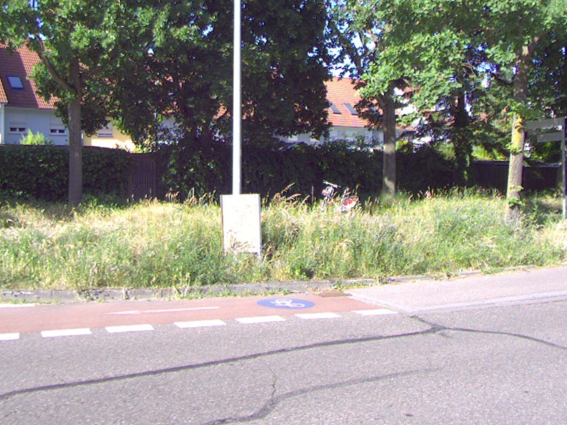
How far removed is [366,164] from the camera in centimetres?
2683

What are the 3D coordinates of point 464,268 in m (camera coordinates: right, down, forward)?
(2.88, 0.85, 10.22)

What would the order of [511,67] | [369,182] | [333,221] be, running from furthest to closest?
1. [369,182]
2. [511,67]
3. [333,221]

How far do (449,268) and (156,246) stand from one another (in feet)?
15.5

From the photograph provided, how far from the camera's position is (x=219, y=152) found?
22.3 m

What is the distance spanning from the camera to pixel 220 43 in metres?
17.6

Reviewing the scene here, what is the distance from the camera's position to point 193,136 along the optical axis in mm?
22433

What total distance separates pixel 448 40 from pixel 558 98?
800 inches

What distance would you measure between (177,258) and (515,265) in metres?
5.84

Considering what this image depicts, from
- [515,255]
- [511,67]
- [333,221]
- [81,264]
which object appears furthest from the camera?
[511,67]

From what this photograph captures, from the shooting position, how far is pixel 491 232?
469 inches

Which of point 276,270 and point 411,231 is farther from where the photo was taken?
point 411,231

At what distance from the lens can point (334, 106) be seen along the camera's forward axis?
5709cm

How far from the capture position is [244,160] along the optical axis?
907 inches

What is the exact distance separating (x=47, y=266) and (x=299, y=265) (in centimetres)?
379

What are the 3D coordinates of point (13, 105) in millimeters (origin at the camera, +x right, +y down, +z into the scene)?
(-17517, -6668, 35518)

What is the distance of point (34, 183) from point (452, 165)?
2042cm

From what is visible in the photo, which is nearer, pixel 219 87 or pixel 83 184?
pixel 219 87

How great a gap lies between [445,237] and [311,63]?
1368 centimetres

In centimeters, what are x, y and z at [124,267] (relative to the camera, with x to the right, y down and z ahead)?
(-228, 76, 821)

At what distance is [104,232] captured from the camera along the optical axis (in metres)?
9.31

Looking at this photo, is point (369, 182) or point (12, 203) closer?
point (12, 203)

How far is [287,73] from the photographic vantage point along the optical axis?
2232 centimetres
